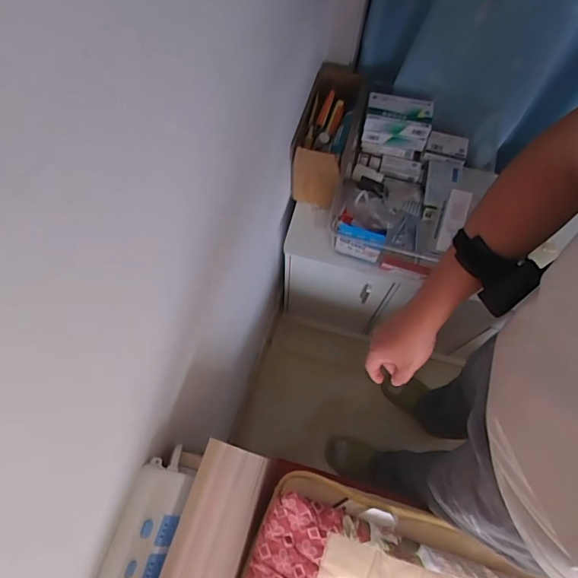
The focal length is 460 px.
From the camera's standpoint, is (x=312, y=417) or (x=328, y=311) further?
(x=312, y=417)

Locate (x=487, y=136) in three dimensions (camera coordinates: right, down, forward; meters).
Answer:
(0.453, -0.348, 1.052)

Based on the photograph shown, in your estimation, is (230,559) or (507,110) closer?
(230,559)

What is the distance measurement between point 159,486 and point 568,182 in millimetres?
556

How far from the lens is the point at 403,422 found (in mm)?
1977

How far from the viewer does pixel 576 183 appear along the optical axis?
0.456 m

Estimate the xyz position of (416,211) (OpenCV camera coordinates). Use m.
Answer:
(0.293, -0.178, 1.061)

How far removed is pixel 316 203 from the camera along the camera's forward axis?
3.543 ft

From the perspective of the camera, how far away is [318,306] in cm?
151.5

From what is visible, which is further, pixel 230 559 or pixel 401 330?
pixel 230 559

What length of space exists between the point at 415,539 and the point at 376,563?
0.090 m

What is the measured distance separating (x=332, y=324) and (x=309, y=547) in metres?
0.799

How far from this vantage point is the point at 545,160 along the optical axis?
442 mm

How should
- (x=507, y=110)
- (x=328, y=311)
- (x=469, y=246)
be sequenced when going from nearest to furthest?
(x=469, y=246)
(x=507, y=110)
(x=328, y=311)

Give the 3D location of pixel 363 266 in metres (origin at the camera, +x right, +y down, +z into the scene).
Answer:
(0.166, -0.050, 1.033)

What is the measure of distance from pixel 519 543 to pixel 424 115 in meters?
0.797

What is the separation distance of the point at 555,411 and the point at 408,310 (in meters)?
0.277

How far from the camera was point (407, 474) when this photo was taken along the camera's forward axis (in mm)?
1301

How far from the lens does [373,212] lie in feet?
3.246

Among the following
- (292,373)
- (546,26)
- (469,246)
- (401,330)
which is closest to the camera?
(469,246)

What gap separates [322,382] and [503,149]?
3.830ft

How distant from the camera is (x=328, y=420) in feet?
6.549

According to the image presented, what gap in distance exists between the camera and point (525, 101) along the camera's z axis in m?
0.946
